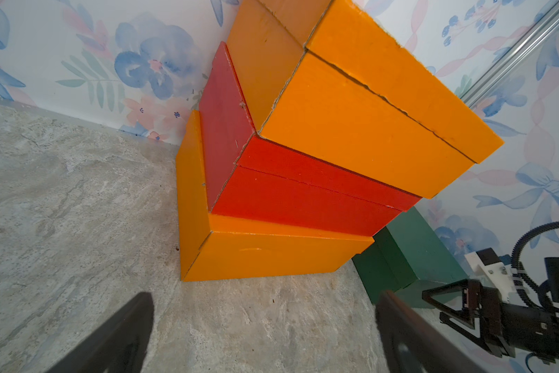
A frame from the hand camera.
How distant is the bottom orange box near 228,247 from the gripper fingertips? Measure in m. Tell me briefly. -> 0.214 m away.
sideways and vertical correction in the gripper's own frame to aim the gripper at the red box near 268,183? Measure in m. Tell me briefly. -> The gripper should go 0.001 m right and 0.047 m down.
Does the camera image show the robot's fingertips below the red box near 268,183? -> Yes.
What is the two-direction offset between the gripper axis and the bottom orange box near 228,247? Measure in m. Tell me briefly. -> You'd move 0.049 m left and 0.131 m down.
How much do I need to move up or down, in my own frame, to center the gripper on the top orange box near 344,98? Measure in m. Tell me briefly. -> Approximately 0.045 m up.
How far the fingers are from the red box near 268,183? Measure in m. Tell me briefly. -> The red box near 268,183 is 0.175 m away.
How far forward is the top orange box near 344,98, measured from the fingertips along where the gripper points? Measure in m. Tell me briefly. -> I'd say 0.149 m.
